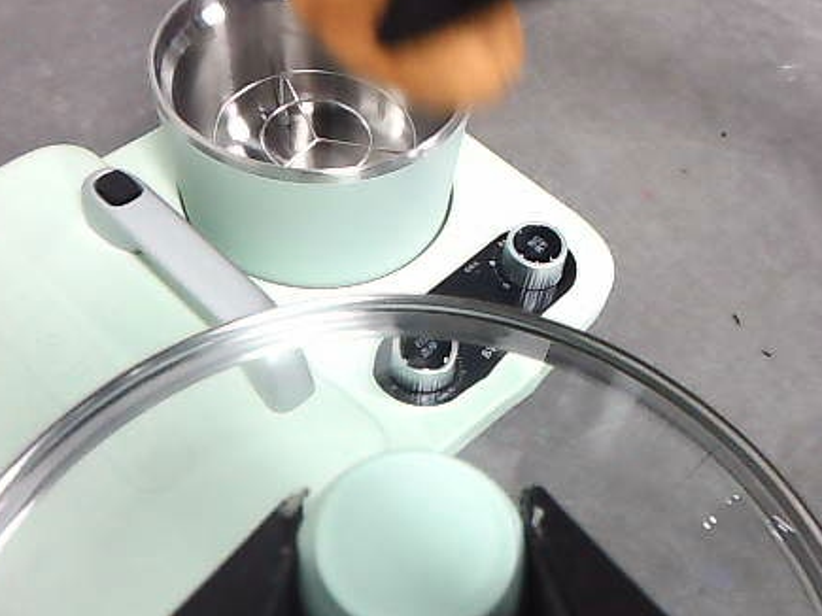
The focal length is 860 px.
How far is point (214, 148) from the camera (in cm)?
38.4
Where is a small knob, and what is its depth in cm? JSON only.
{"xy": [535, 248], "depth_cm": 45.1}
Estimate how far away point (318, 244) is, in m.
0.419
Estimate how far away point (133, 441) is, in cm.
36.1
